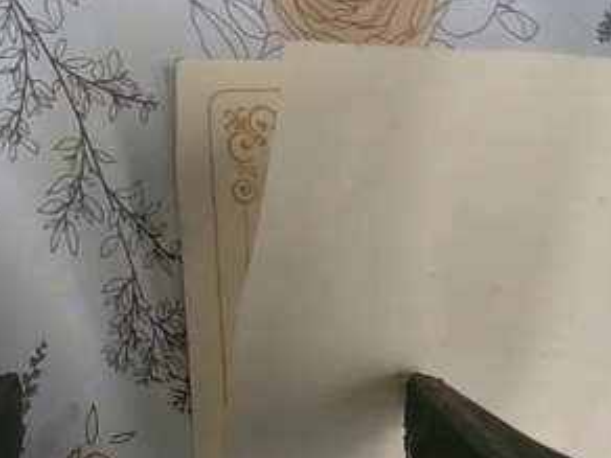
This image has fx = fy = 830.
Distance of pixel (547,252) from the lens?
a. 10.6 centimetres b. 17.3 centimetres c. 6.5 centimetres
b. 17.3 centimetres
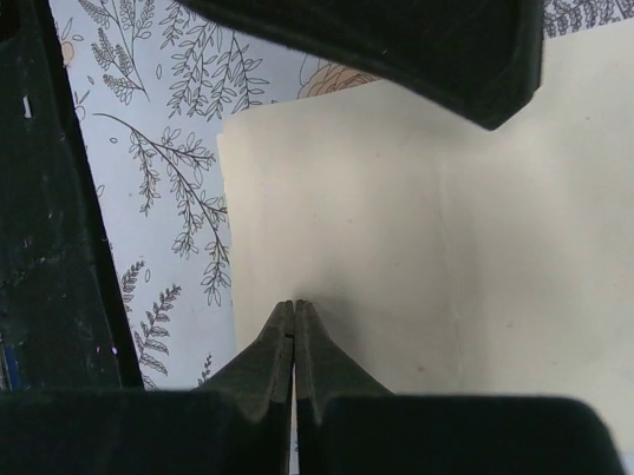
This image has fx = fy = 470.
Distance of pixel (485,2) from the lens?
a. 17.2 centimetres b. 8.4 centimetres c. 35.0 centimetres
b. 8.4 centimetres
